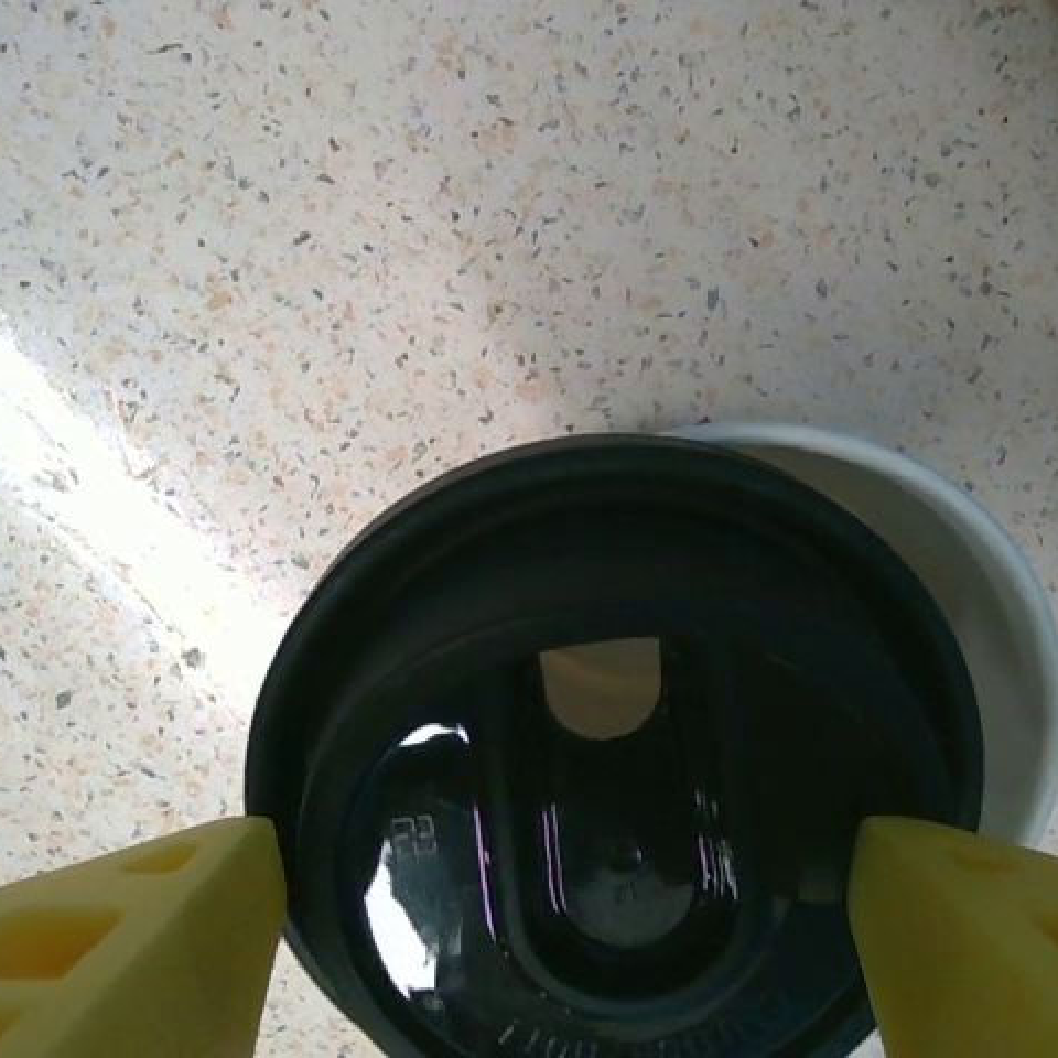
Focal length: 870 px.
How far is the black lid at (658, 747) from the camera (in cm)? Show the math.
Actual span: about 8.6 cm
Endpoints: (250, 747), (977, 747)
Span in the image = 977 - 250 = 727 px
Distance from the camera = focal length * actual span / span in the image = 870 * 8.6 / 727 = 10.3 cm
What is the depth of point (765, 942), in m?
0.096
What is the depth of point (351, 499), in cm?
21.2
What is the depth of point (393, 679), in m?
0.088
